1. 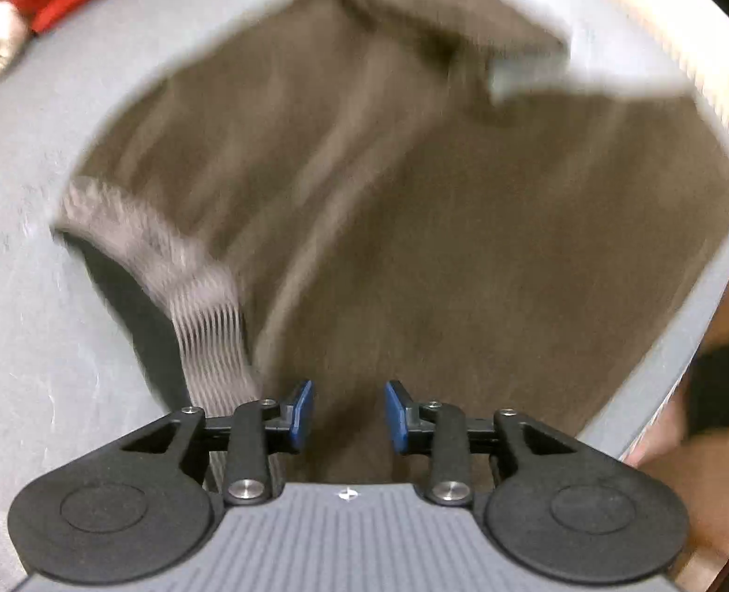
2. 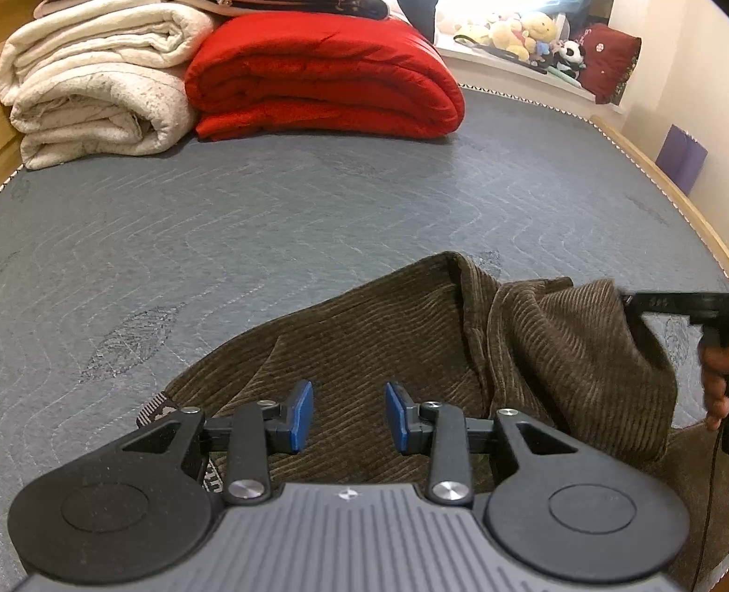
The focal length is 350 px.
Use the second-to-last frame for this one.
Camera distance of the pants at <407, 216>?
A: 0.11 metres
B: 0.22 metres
B
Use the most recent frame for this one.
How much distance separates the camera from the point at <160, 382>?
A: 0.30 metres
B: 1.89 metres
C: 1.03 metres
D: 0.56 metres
A
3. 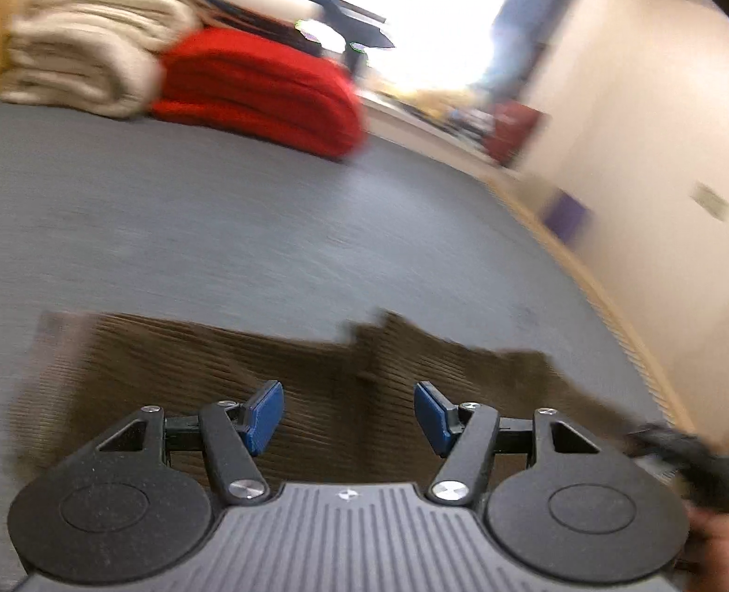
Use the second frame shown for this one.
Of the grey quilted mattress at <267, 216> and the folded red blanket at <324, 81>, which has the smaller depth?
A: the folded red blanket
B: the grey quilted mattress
B
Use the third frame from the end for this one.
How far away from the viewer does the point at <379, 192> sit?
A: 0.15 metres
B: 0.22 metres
B
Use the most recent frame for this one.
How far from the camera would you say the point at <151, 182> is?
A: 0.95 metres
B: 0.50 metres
B
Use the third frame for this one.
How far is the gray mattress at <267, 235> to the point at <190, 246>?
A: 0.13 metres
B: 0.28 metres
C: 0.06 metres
A
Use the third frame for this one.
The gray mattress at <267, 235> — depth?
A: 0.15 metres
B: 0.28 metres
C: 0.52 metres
C
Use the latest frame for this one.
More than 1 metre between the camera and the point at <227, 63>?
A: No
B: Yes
A
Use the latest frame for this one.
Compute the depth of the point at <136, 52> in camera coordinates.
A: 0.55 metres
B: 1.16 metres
A
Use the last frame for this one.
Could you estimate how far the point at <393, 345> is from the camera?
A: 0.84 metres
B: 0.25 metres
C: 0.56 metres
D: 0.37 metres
D
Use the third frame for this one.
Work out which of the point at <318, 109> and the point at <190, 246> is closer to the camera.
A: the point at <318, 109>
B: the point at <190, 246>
B
